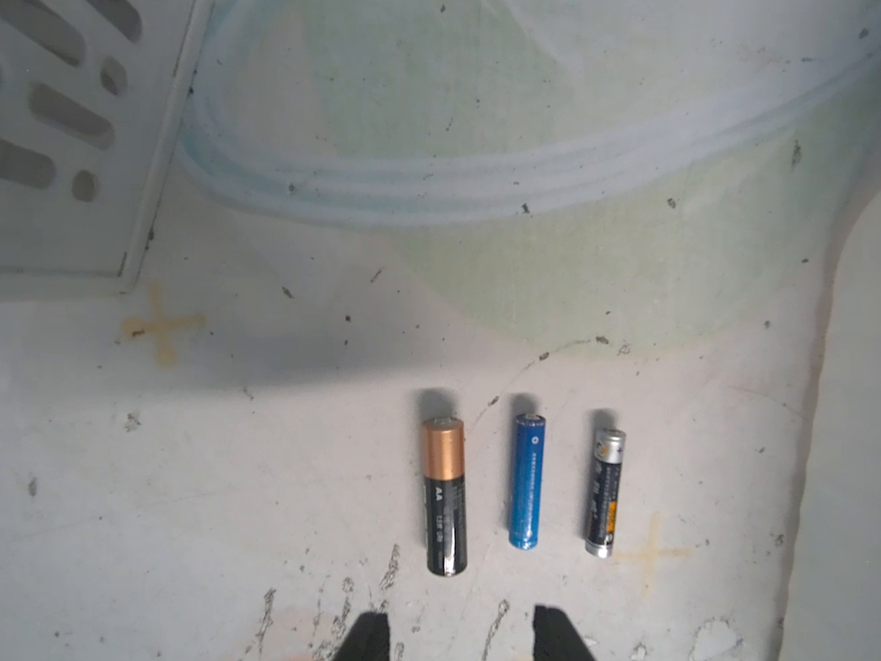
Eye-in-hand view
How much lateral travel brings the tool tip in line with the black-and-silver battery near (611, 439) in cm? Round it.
5 right
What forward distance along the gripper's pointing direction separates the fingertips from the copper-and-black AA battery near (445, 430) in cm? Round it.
6
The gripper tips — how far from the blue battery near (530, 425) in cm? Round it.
7
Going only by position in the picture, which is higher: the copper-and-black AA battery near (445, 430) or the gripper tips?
the copper-and-black AA battery near (445, 430)
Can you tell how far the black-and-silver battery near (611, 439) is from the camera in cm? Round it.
16
